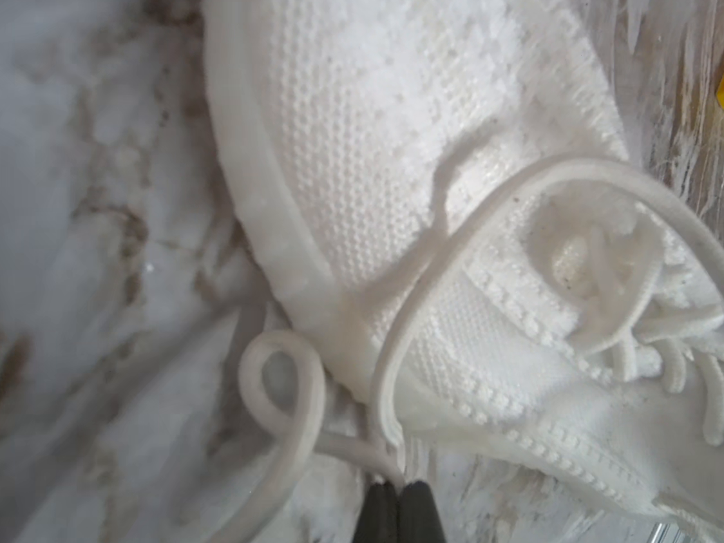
hand-cam up/down offset from the gripper's centerline to the shoe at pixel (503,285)	4.6 cm up
camera-to-shoe distance	8.4 cm
the shoe sideways distance from gripper	2.0 cm to the right
